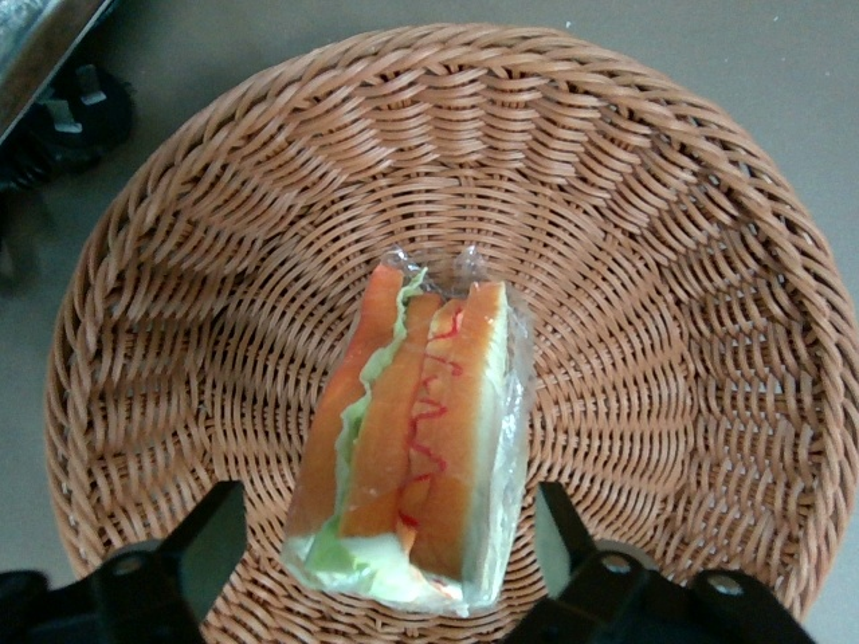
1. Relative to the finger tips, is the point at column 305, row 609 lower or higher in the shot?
Lower
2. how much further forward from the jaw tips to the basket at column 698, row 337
6.4cm
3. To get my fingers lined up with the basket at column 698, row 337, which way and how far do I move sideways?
Right by 12.5cm
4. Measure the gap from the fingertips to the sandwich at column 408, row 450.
4.7cm
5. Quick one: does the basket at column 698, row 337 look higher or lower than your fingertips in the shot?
Higher
